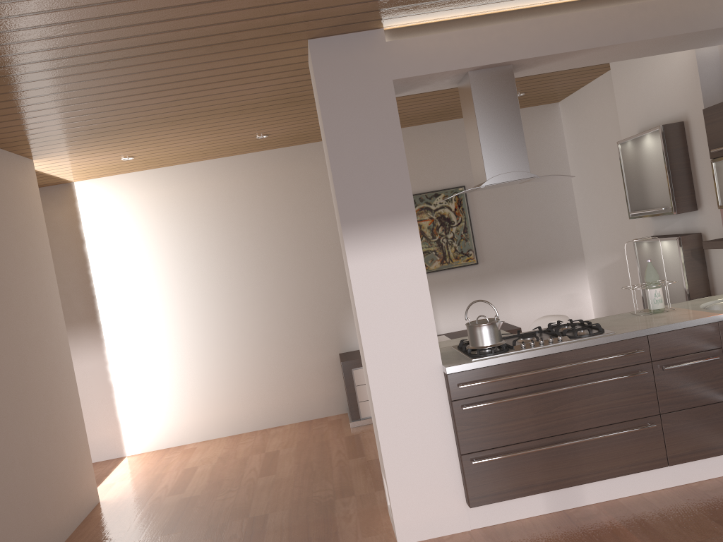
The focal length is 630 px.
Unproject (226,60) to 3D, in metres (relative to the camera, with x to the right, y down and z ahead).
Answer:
(-0.72, -1.12, 3.33)

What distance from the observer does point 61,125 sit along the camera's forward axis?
4000 mm

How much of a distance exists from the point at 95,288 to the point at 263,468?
2493 mm

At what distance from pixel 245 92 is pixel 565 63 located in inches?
77.1

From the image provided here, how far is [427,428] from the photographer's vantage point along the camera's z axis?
333 cm

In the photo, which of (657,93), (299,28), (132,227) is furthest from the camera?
(132,227)

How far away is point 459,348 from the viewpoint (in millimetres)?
3631

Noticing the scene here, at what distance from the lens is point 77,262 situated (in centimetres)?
602

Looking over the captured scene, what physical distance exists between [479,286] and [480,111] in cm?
316

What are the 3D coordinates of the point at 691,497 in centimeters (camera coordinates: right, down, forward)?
(174, 119, 329)

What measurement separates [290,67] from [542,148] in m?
3.51

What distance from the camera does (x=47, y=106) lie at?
3576 millimetres

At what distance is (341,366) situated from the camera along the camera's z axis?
6102 millimetres

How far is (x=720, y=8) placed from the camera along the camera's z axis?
3.40 metres

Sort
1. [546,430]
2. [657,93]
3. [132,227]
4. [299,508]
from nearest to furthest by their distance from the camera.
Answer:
[546,430] < [299,508] < [657,93] < [132,227]

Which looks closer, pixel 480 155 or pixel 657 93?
pixel 480 155

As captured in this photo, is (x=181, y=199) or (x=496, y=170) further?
(x=181, y=199)

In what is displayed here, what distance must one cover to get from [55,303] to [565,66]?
3.95 m

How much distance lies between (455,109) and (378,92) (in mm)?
2691

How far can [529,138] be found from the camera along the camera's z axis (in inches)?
249

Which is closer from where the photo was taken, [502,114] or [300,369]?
[502,114]

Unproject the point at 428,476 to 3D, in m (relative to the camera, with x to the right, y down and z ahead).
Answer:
(0.36, 1.09, 3.33)

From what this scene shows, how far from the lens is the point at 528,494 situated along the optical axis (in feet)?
10.8
